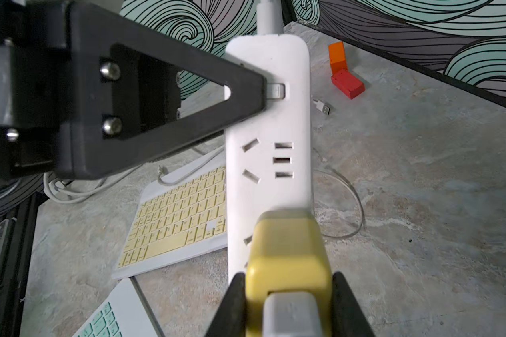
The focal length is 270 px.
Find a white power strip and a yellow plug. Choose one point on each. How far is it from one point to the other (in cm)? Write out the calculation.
White power strip: at (268, 144), depth ≈ 12.4 cm
Yellow plug: at (289, 266), depth ≈ 8.3 cm
Gap across the image ≈ 3.5 cm
Depth gap = 12.4 - 8.3 = 4.1 cm
Straight-line distance = √(gap across the image² + depth gap²) = √(3.5² + 4.1²) = 5.4 cm
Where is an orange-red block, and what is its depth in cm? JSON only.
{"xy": [345, 81], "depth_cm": 46.1}
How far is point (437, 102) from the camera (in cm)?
38.7
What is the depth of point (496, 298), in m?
0.24
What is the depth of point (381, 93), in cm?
43.3
